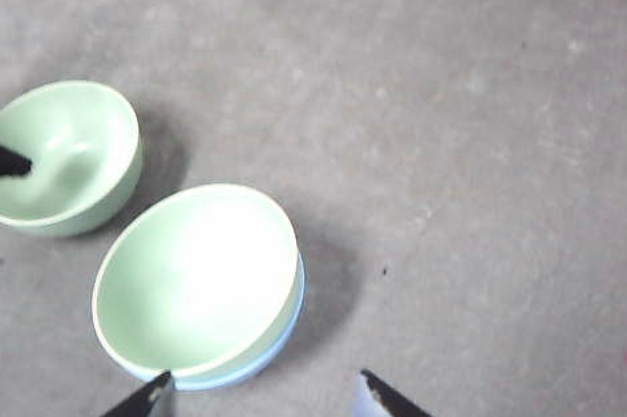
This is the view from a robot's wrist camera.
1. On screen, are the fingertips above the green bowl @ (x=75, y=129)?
No.
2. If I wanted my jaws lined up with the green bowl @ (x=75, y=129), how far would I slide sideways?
Maybe 15.9 centimetres to the left.
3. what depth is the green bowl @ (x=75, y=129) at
Approximately 50.0 centimetres.
